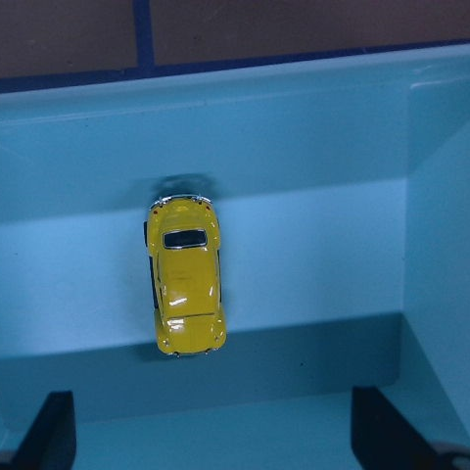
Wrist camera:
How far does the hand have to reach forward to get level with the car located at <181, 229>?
About 11.4 cm along the axis.
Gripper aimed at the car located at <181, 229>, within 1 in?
no
